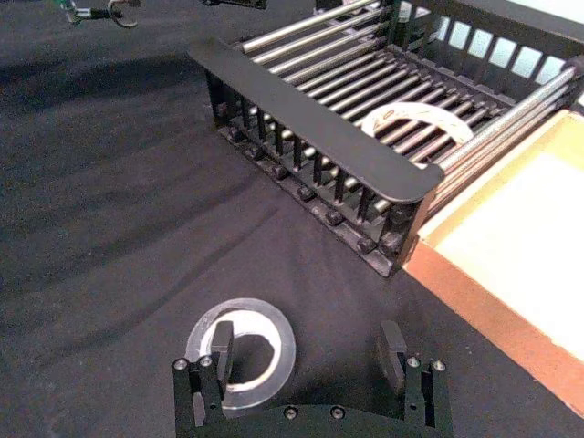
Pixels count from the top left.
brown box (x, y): 538,247
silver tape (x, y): 285,342
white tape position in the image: 417,115
